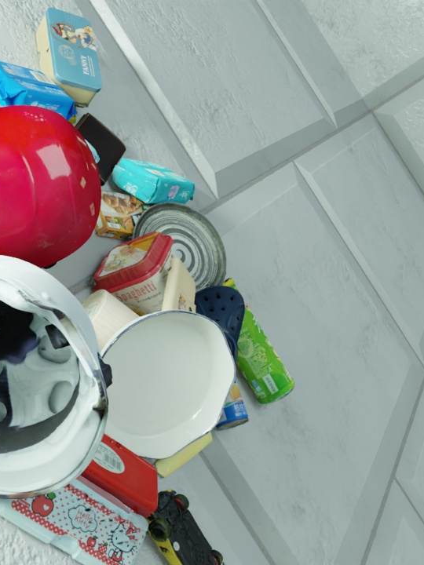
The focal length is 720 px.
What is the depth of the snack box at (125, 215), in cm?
118.0
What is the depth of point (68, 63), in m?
1.18
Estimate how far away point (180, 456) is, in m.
1.02
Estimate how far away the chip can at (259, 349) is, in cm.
123.0
